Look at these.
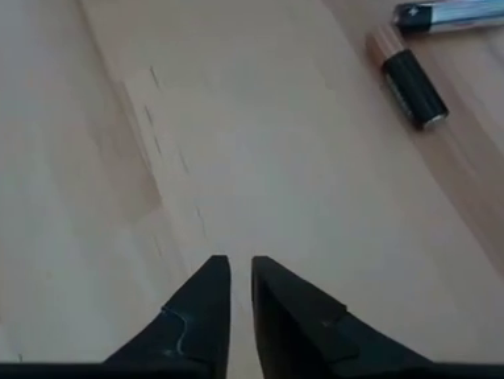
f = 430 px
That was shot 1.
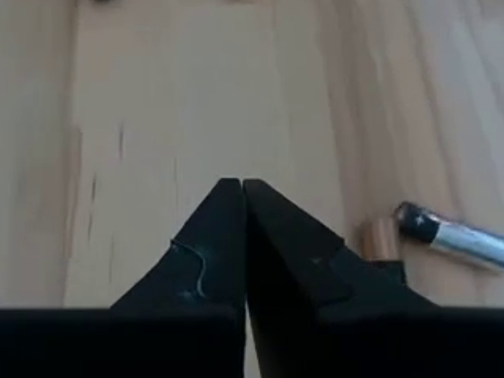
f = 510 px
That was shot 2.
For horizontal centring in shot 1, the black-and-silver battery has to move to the left.
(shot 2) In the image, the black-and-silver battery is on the right.
